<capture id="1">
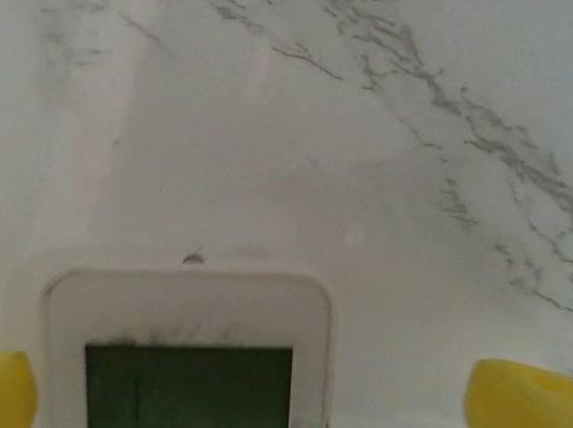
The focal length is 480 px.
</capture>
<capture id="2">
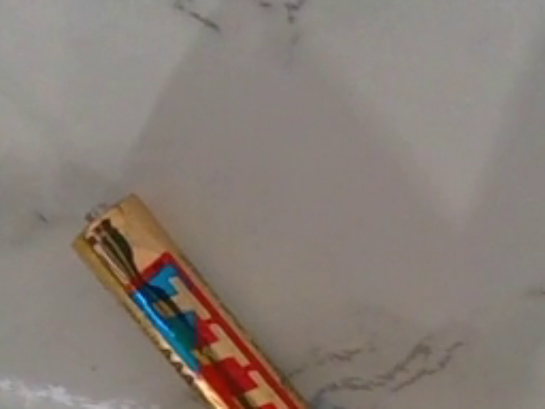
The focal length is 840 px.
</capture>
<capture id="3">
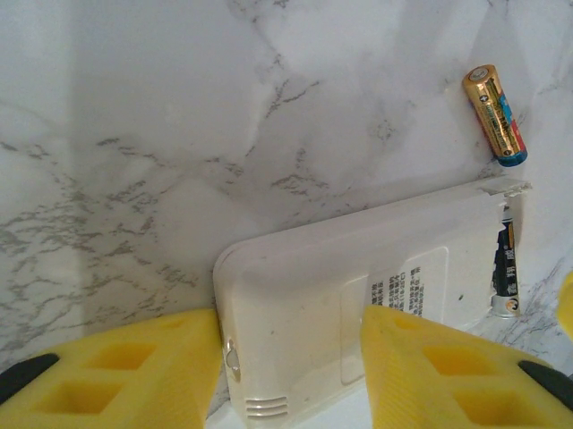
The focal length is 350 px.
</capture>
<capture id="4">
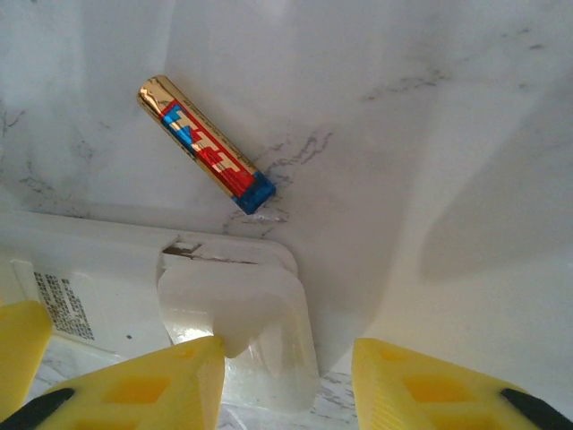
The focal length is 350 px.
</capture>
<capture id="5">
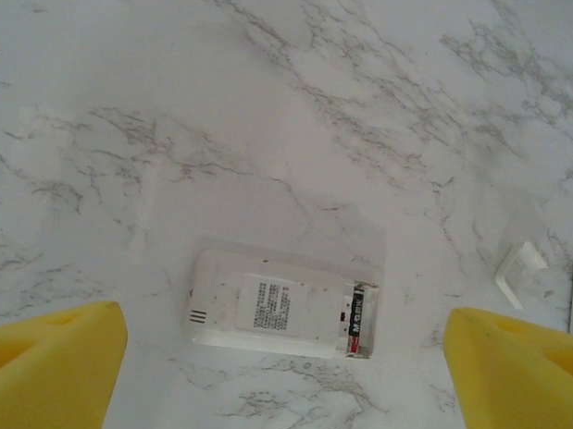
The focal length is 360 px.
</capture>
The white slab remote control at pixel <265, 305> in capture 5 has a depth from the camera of 21.3 cm.
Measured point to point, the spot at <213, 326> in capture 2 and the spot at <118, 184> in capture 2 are 2.2 cm apart.
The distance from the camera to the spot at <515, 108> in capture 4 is 6.8 cm.
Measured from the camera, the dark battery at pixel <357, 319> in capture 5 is 23.9 cm away.
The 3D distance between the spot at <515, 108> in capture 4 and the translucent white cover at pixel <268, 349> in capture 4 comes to 7.7 cm.
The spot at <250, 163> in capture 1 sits 9.8 cm from the camera.
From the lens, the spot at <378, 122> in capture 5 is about 29.4 cm away.
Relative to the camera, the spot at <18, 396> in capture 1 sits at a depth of 8.5 cm.
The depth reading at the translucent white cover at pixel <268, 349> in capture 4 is 9.1 cm.
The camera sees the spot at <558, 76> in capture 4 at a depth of 6.4 cm.
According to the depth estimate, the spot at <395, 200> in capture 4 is 8.3 cm from the camera.
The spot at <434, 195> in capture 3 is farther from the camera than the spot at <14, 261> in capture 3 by 5.3 cm.
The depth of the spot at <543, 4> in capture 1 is 10.1 cm.
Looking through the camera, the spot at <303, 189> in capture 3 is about 9.6 cm away.
